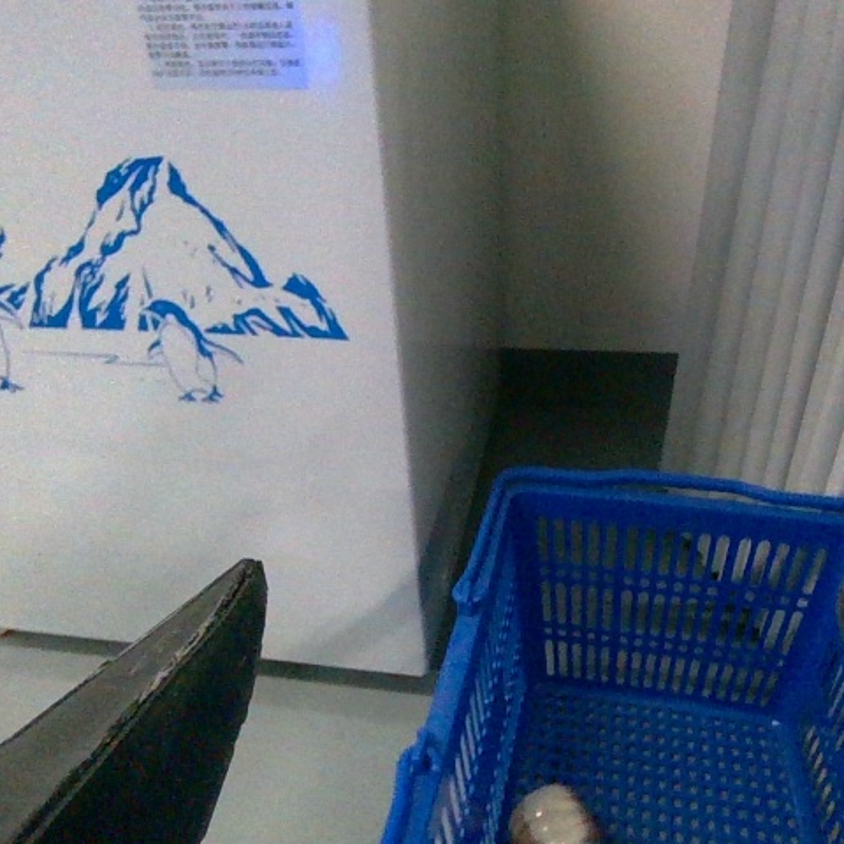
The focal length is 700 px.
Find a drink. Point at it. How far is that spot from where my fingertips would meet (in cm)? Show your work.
Where the fingertips would meet: at (544, 587), depth ≈ 10.0 cm
Drink: at (545, 818), depth ≈ 57.5 cm
Ahead = object depth − fingertip depth = 57.5 − 10.0 = 47.5 cm
Right of the fingertips ≈ 3.9 cm
Down from the fingertips ≈ 29.9 cm
Distance = √(ahead² + right² + down²) = √(47.5² + 3.9² + 29.9²) = 56.3 cm
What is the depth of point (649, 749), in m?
0.66
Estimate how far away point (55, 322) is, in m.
0.49
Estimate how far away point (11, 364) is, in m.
0.52
